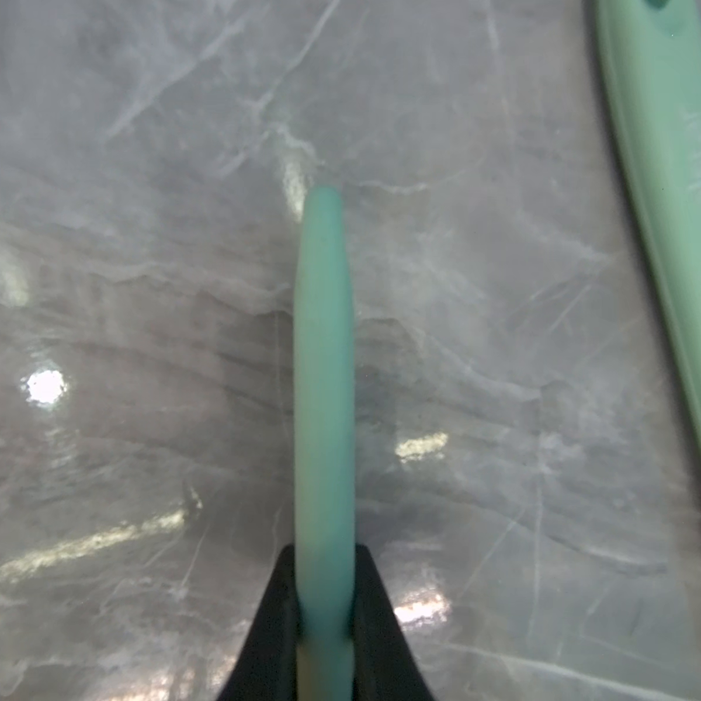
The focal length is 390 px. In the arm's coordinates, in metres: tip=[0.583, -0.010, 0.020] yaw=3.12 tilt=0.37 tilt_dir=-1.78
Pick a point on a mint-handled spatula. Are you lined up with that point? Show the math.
Mint-handled spatula: pixel (659, 76)
Spot straight below the gripper: (328, 566)
Error right in the picture ≈ 0.071 m
Error up in the picture ≈ 0.106 m
Picture right, in the arm's axes = (cos(yaw), sin(yaw)) = (cos(3.12), sin(3.12)) = (-1.000, 0.022)
Picture up, in the arm's axes = (-sin(yaw), cos(yaw)) = (-0.022, -1.000)
Move = error right × picture right + error up × picture up = 0.071 × (-1.000, 0.022) + 0.106 × (-0.022, -1.000) = (-0.073, -0.104) m
Target = tip + move = (0.583, -0.010) + (-0.073, -0.104) = (0.510, -0.114) m
Length of the move = √((-0.073)² + (-0.104)²) = 0.127 m
Lined up (within 0.02 m)? 0.127 ≥ 0.02, so no
